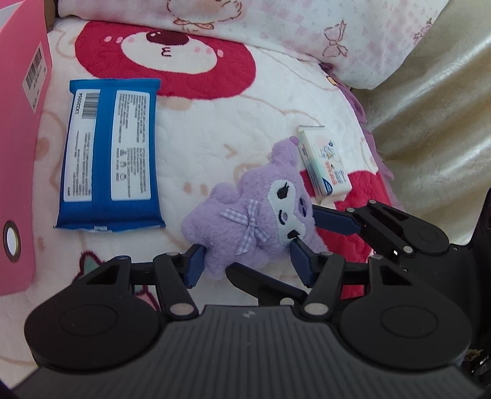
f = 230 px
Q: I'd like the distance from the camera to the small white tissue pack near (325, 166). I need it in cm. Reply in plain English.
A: From the lens, the small white tissue pack near (325, 166) is about 22.9 cm away.
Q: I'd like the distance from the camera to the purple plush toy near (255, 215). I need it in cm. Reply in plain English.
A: From the lens, the purple plush toy near (255, 215) is about 14.1 cm away.
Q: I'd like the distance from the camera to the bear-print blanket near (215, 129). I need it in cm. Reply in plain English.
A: From the lens, the bear-print blanket near (215, 129) is about 20.5 cm away.
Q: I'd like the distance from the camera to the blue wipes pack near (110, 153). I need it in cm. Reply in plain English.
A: From the lens, the blue wipes pack near (110, 153) is about 14.1 cm away.
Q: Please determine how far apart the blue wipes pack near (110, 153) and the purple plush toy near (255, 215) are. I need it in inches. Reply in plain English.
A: Going straight from the blue wipes pack near (110, 153) to the purple plush toy near (255, 215) covers 4.3 in.
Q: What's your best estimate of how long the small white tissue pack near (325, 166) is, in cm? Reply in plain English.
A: Lengthwise, the small white tissue pack near (325, 166) comes in at around 8.7 cm.
